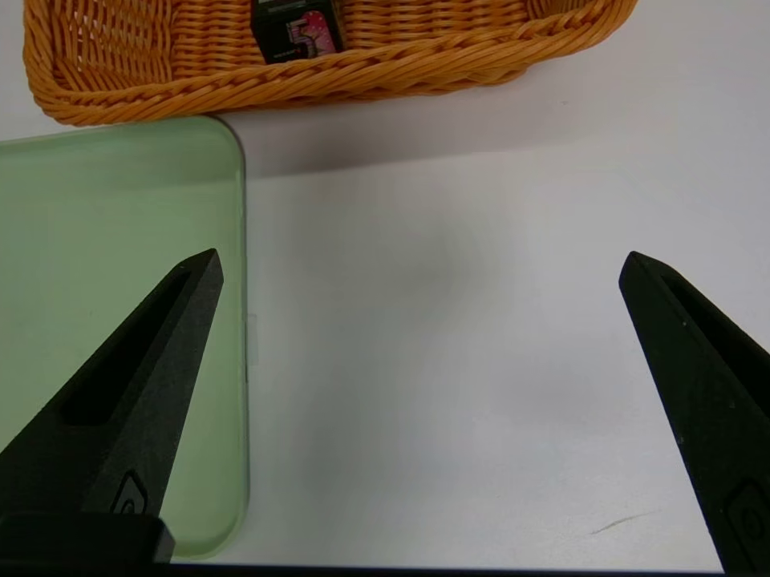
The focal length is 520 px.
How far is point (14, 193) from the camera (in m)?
0.364
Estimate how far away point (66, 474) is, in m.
0.062
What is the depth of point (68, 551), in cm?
5.4
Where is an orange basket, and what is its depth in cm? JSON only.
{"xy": [129, 58], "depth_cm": 31.0}
